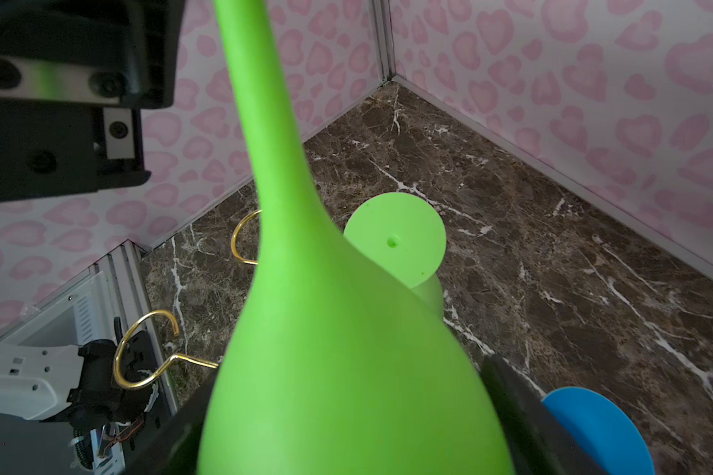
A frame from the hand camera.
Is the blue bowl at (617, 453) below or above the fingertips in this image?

Below.

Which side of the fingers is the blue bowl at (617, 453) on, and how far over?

Right by 0.050 meters.

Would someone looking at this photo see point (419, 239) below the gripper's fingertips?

No.

